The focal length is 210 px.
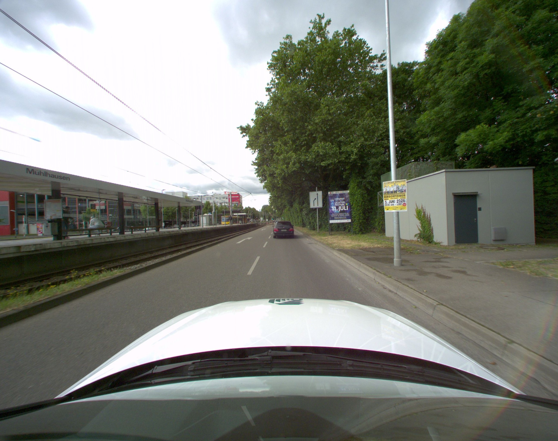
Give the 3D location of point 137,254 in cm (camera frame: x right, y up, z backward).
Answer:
(-756, -181, -1084)

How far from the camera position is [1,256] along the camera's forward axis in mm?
6268

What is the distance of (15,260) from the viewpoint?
7053mm

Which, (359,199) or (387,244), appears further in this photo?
(359,199)

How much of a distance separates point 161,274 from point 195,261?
5.96ft

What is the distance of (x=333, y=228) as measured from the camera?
2217 centimetres

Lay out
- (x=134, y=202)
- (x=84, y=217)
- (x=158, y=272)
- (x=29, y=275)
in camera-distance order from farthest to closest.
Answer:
(x=134, y=202) → (x=84, y=217) → (x=29, y=275) → (x=158, y=272)

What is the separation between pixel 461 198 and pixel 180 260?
12.5 meters

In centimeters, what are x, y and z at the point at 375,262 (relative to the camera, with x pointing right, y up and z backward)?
(272, -126, -612)

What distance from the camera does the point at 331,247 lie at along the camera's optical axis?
9995 millimetres

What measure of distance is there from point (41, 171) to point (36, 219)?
76.2 meters

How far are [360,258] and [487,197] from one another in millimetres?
7527

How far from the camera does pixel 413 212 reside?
11678 mm

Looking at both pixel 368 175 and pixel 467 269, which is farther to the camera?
pixel 368 175

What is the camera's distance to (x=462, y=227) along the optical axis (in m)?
9.47

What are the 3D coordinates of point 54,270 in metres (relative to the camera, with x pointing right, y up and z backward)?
(-8.78, -1.93, -8.02)

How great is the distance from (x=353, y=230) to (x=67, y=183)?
17514 millimetres

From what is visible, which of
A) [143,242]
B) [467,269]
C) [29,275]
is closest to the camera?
[467,269]

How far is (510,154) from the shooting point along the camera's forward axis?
12.0 meters

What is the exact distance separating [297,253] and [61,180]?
10062mm

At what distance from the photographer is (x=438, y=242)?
9910 mm

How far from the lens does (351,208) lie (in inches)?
696

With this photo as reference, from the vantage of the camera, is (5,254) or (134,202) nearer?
(5,254)
